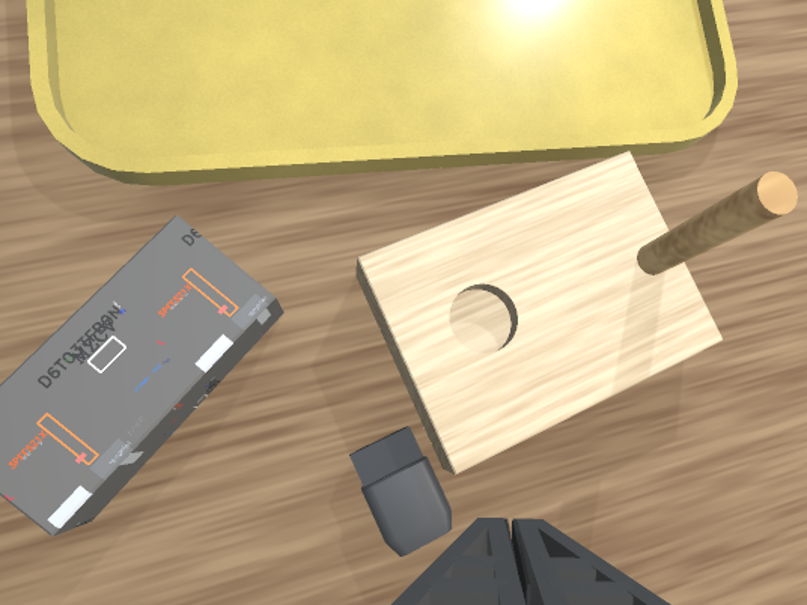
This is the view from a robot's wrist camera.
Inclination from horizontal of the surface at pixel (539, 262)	0°
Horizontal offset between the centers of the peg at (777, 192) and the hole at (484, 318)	2.5 in
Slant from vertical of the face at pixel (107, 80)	90°
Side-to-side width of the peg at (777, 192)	0.4 in
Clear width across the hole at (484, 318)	0.9 in
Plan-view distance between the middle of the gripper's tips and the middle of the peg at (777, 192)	4.3 in
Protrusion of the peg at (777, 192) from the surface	2.3 in
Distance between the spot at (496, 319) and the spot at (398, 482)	2.5 in
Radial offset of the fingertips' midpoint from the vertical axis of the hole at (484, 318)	2.2 in
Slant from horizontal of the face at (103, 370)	0°
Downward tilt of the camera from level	77°
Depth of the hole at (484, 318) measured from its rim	0.3 in
